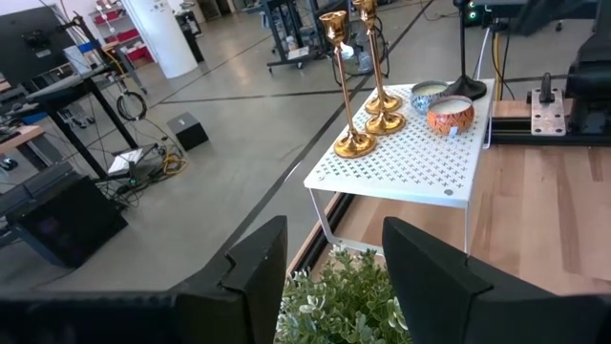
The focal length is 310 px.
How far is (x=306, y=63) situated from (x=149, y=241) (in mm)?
3292

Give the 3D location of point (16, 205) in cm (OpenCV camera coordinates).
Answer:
(-213.4, 22.8, 223.8)

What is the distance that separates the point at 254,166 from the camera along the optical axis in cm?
284.1

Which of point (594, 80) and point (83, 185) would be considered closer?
point (594, 80)

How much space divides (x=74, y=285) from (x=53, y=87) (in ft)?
6.287

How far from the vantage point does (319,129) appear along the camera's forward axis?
9.732 feet

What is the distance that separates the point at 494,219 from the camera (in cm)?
47.8

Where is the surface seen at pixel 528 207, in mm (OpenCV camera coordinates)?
(342, 51, 474)

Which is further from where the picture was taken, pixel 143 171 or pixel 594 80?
pixel 143 171

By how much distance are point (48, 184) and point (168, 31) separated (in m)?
3.882

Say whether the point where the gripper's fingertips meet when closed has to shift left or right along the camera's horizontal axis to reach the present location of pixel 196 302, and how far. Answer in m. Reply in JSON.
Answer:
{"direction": "left", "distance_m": 0.025}

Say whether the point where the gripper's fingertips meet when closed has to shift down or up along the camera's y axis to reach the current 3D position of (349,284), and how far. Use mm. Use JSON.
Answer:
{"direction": "down", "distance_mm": 78}

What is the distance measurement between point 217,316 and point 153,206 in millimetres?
3133

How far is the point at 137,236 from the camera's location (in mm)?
2546

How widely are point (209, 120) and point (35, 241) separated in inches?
87.02

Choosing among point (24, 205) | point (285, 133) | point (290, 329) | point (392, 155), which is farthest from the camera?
point (285, 133)

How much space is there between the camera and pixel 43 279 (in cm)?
238.1

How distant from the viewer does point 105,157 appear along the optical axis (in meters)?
3.710

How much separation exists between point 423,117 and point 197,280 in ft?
1.697

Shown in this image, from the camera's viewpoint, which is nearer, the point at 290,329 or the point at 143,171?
the point at 290,329

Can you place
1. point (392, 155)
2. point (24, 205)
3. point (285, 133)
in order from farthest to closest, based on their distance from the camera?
point (285, 133)
point (24, 205)
point (392, 155)

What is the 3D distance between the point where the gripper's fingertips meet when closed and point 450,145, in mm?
382

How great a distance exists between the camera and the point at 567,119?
0.566 m

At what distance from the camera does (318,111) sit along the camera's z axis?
3.276m

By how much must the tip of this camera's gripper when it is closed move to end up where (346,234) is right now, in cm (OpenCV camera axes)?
(5.5, 8.3, 42.1)

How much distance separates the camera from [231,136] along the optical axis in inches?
136.02

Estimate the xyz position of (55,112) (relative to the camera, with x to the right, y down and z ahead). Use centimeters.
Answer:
(-243.4, -60.3, 294.6)
